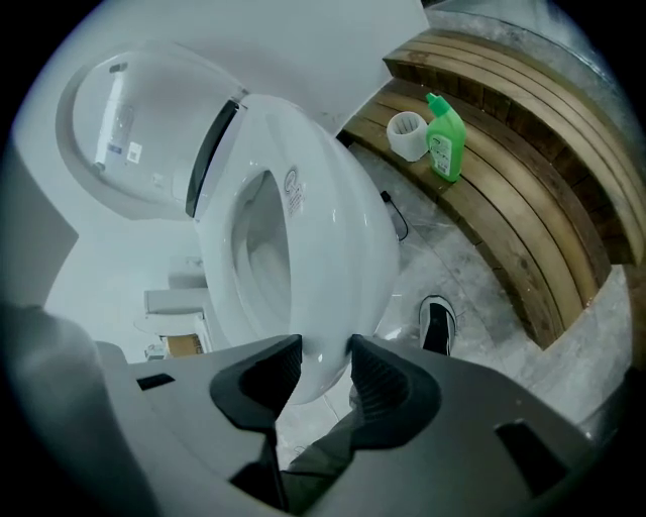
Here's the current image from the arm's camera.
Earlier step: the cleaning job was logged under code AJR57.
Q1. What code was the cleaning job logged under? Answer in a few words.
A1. Code AJR57

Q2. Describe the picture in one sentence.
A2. A gripper with two black fingers is held over a white toilet with its lid raised, beside curved wooden steps holding a green bottle and a white roll.

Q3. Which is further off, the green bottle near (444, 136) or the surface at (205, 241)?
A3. The surface at (205, 241)

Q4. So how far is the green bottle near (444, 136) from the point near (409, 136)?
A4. 12.2 centimetres

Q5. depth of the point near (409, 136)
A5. 29.0 centimetres

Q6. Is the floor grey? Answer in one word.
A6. Yes

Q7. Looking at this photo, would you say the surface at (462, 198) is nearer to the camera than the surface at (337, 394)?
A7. Yes

